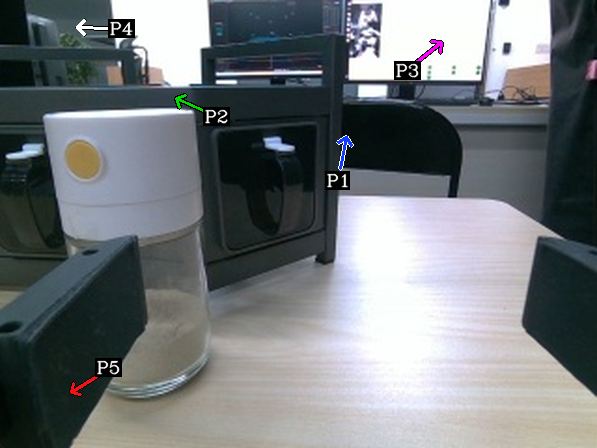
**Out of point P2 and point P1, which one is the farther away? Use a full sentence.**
Checking point P2 against point P1, the farther from the camera turns out to be point P1.

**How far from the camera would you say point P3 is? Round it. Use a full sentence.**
In camera coordinates, point P3 has a depth of 68 in.

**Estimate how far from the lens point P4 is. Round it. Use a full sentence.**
From the lens, point P4 is about 157 in away.

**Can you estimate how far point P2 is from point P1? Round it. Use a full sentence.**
The distance of point P1 from point P2 is about 34 in.

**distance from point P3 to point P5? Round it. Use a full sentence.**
The actual distance between point P3 and point P5 is close to 77 in.

